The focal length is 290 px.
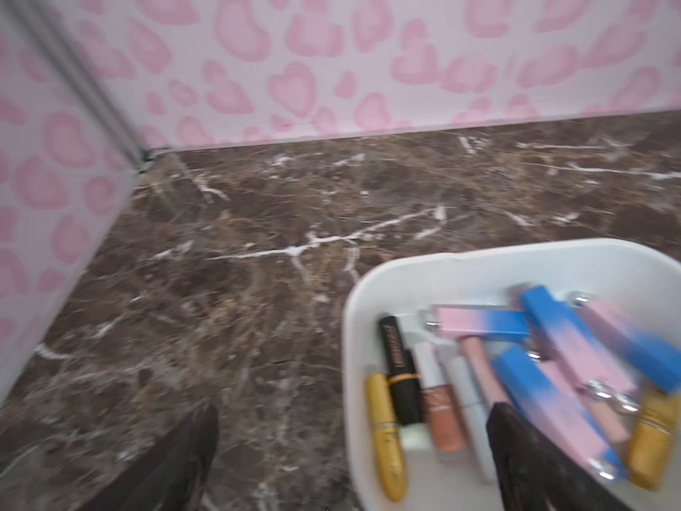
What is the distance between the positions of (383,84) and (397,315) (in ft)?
1.063

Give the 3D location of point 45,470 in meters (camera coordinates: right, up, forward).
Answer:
(-0.234, -0.160, 0.240)

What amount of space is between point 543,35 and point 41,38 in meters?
0.638

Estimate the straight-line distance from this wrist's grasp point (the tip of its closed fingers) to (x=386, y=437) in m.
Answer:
0.129

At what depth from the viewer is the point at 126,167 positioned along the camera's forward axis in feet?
1.606

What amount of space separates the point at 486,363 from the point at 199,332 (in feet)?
0.859

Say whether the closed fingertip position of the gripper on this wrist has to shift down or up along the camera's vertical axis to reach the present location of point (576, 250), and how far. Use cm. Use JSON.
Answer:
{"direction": "up", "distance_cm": 5.3}

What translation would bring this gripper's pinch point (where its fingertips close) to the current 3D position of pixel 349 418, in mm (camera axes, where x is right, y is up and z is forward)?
(0, -39, 72)

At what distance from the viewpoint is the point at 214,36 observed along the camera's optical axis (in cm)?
38.7

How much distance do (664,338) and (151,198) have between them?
570mm

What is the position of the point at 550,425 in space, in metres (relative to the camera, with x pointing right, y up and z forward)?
(0.145, -0.109, 0.190)

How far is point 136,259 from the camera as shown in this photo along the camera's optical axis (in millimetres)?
358

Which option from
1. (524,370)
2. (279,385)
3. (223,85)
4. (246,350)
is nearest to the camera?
(524,370)

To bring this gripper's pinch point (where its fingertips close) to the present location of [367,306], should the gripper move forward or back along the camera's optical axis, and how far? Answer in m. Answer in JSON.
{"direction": "forward", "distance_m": 0.139}

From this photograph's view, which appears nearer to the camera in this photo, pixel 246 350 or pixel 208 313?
pixel 246 350

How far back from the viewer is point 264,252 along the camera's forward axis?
334 mm

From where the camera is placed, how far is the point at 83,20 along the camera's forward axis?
0.387 meters

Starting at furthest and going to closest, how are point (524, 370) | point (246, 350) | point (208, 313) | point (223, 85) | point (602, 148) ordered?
1. point (223, 85)
2. point (602, 148)
3. point (208, 313)
4. point (246, 350)
5. point (524, 370)

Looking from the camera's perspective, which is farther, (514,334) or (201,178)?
(201,178)

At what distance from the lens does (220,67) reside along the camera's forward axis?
41.3cm

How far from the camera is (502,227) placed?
30.7 centimetres

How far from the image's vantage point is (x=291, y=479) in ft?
0.697

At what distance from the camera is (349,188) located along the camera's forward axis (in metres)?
0.375

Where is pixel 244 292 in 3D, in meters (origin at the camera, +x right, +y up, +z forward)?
(-0.101, -0.036, 0.309)

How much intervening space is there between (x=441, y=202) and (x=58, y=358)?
42.9 centimetres

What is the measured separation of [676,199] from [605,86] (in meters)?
0.199

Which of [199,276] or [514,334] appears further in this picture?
[199,276]
